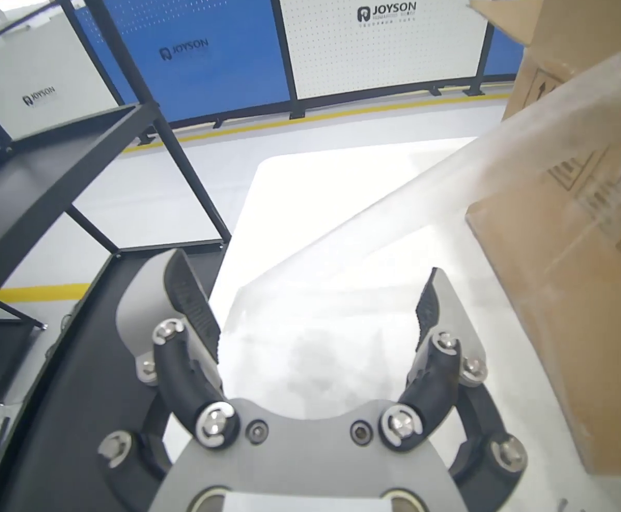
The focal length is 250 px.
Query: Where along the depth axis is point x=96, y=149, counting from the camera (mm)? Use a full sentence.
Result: In this image, the depth of point x=96, y=149 is roughly 300 mm.
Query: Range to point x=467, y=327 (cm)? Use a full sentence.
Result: In this image, the depth of point x=467, y=327 is roughly 9 cm.
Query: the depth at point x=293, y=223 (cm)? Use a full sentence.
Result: Point x=293, y=223 lies at roughly 32 cm from the camera.
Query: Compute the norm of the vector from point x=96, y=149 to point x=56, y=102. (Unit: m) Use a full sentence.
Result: The actual distance between point x=96, y=149 and point x=56, y=102 is close to 2.82 m.
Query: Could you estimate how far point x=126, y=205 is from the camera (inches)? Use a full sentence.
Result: The camera is separated from point x=126, y=205 by 64 in.
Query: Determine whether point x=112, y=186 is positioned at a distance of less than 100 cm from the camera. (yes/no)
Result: no
